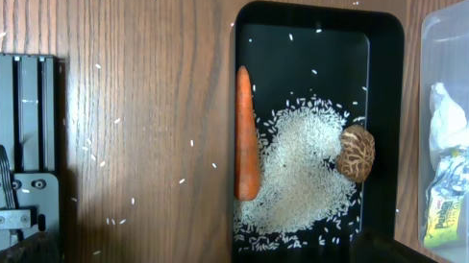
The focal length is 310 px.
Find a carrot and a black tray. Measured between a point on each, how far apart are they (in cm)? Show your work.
Carrot: pixel (246, 156), depth ≈ 31.1 cm
Black tray: pixel (353, 51), depth ≈ 35.4 cm
Difference across the image ≈ 17.3 cm
Depth difference = 35.4 - 31.1 = 4.3 cm
Distance = sqrt(difference across the image^2 + depth difference^2) = sqrt(17.3^2 + 4.3^2) = 17.8 cm
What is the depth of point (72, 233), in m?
0.307
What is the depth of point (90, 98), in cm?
29.9
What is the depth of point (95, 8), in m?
0.294
